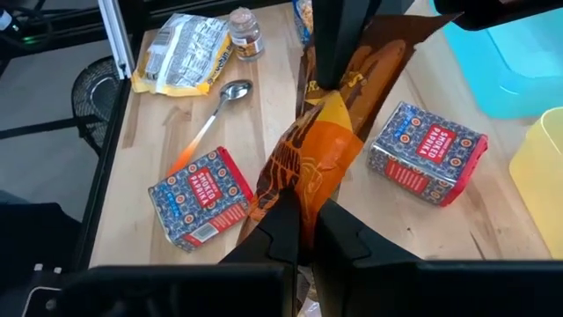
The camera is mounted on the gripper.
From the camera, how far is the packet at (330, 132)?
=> 9.1 cm
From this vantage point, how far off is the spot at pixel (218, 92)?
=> 38.2 cm
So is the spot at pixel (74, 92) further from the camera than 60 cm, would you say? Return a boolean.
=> true
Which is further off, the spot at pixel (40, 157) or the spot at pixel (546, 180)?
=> the spot at pixel (40, 157)
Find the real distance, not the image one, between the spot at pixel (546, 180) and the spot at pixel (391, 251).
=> 24.4 cm
